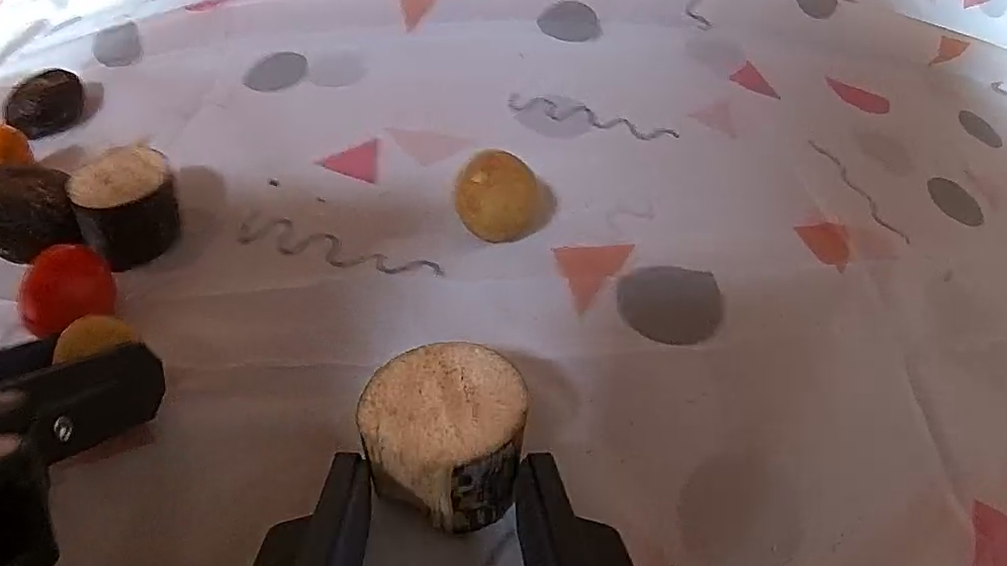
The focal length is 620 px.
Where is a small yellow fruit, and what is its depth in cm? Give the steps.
Pixel: (496, 189)
Opposite edges: (497, 151), (497, 242)
Size in the image = 242 − 151 = 91 px
Real size ≈ 2.7 cm
Distance from the camera = focal length × real size ÷ size in the image = 620 × 2.7 ÷ 91 = 18.4 cm
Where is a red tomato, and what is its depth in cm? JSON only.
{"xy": [70, 280], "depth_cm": 15.4}
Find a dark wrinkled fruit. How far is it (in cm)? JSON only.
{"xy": [48, 102], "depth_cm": 24.0}
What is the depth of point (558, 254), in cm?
18.0
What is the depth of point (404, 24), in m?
0.277
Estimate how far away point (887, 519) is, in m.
0.115
